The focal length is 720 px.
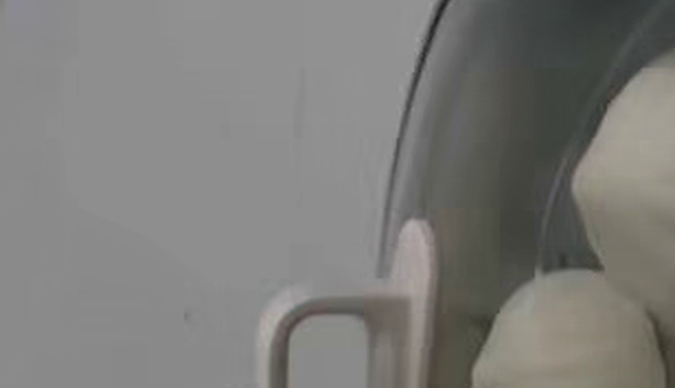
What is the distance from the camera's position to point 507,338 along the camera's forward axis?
0.899 ft

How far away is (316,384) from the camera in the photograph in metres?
0.551

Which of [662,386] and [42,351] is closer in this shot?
[662,386]

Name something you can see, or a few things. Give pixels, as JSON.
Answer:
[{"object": "cover", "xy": [500, 121]}]

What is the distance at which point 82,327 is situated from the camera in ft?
1.687

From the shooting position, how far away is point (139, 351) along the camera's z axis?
0.524 metres

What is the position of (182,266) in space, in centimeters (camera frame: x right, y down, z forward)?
(-11.7, 5.4, 52.8)

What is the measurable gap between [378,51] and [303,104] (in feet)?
0.217

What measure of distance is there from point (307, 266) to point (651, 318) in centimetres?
31.7

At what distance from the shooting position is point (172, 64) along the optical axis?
0.521 meters

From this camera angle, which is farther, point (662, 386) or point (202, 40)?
point (202, 40)

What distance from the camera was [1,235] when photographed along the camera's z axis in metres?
0.500

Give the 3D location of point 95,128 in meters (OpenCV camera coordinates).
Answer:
(-0.177, -0.048, 0.512)

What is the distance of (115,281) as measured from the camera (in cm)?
51.8

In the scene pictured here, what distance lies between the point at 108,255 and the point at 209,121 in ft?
0.406

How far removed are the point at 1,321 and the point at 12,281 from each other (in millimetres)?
31

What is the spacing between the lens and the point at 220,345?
1.758ft
